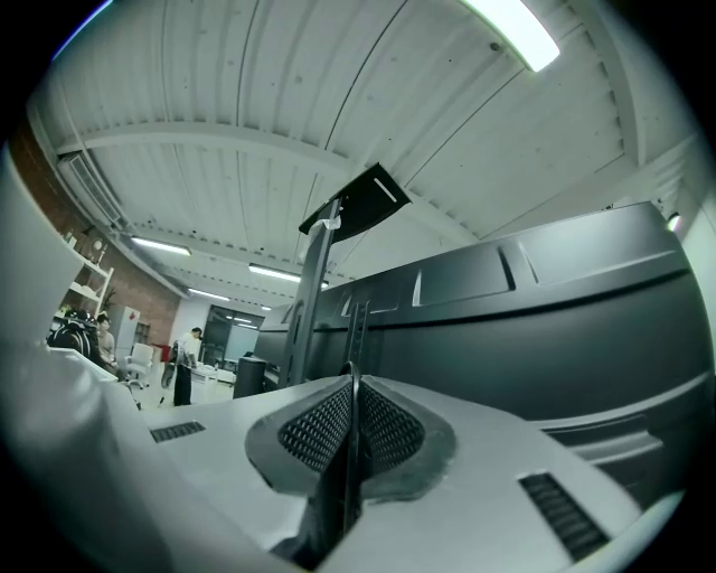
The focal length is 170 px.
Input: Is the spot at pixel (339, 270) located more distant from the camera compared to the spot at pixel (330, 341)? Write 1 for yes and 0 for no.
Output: 1
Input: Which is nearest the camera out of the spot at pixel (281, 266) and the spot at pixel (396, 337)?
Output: spot at pixel (396, 337)
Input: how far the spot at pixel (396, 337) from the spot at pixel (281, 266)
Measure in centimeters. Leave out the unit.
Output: 281.0
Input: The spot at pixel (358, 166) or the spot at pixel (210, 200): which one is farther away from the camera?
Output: spot at pixel (210, 200)
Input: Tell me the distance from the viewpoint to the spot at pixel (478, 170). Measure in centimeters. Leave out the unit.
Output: 108.1
